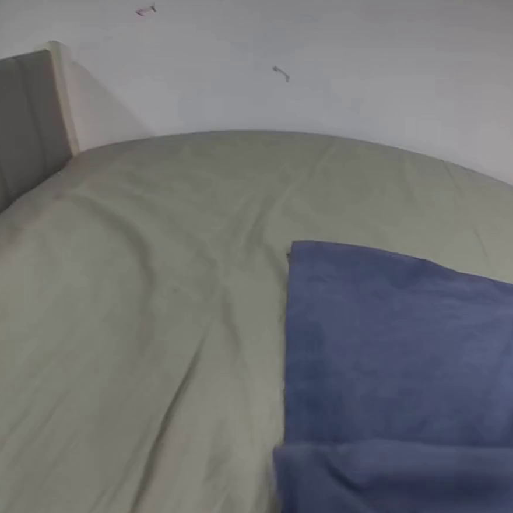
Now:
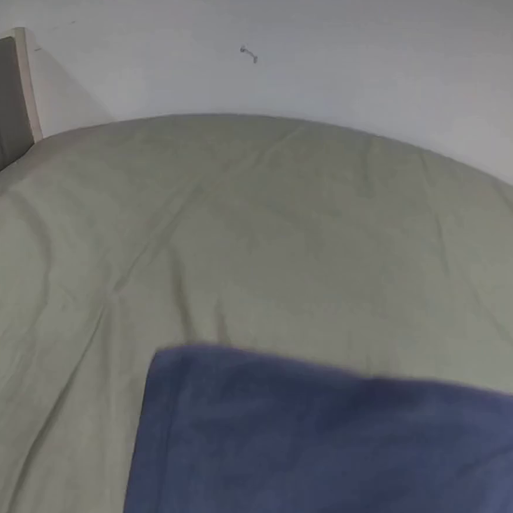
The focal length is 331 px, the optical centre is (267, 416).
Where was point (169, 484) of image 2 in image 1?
[317, 432]
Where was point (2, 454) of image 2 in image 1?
[134, 416]
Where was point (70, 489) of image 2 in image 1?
[219, 442]
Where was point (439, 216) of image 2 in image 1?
[475, 223]
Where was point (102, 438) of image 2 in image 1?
[246, 397]
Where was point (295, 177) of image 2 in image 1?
[350, 189]
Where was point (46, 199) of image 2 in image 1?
[115, 201]
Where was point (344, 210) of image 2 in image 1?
[400, 218]
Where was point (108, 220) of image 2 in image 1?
[191, 220]
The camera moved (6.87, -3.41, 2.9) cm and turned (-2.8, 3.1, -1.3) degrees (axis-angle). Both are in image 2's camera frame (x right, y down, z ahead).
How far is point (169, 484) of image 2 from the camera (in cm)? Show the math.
Same point in image 1: (317, 432)
Lens distortion: small
Corrected for the turn = (317, 432) rotated by (2.8, -3.1, 1.3) degrees = (299, 417)
Shift in x = 299 - 169 = 130 px
Pixels from centre = 299 - 267 = 32 px
Depth = (focal length * move right - pixels from centre * move ahead) / shift = (331 * 6.87 - 32 * 2.9) / 130 = (2273.97 - 92.8) / 130 = 2181.17 / 130 = 16.8 cm
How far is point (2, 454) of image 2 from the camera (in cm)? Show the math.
Same point in image 1: (134, 416)
Lens distortion: too large to triangulate
Depth by eye ≈ 15.9 cm
